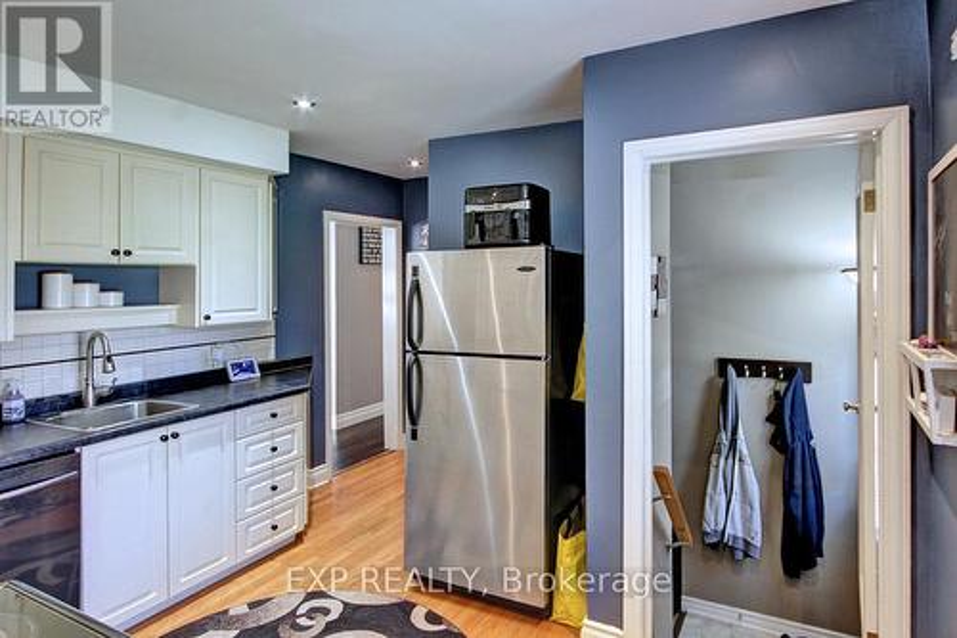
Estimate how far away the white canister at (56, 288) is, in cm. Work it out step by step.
Endpoints: (57, 271), (57, 309)
True size ≈ 17.7 cm
Size in pixels = 309 - 271 = 38 px
Focal length ≈ 580 px
Depth = focal length * true size / size in pixels = 580 * 17.7 / 38 = 270.2 cm
